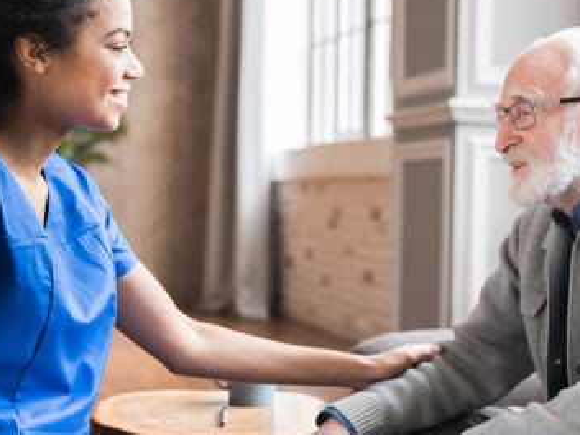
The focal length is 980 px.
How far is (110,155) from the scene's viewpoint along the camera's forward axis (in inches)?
283

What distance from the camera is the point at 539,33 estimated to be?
10.1 ft

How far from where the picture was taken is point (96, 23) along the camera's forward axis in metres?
1.11

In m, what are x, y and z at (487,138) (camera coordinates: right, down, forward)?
(0.61, -0.24, 3.00)

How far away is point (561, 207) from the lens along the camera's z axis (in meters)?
1.60

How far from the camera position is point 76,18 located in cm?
110

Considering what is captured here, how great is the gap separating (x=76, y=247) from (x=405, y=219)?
238 cm

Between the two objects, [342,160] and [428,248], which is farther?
[342,160]

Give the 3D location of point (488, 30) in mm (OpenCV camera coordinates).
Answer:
(616, -580, 3030)

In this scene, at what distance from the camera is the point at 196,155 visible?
24.2 ft

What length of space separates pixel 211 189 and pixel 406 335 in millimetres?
5193

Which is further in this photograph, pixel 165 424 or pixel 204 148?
pixel 204 148

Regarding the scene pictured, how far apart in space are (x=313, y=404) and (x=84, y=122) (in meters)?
1.06

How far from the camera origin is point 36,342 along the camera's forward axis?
3.50ft

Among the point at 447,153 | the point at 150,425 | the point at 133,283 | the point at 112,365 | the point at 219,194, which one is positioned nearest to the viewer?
the point at 133,283

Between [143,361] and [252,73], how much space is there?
247cm

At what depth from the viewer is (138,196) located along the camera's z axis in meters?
7.28

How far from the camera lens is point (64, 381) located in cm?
111

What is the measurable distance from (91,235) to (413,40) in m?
2.35

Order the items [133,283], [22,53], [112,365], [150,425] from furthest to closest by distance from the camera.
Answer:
[112,365] → [150,425] → [133,283] → [22,53]

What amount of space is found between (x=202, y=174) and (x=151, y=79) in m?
0.80

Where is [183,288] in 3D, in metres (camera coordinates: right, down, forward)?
(-0.80, 0.53, 7.39)

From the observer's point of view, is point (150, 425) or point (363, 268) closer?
point (150, 425)
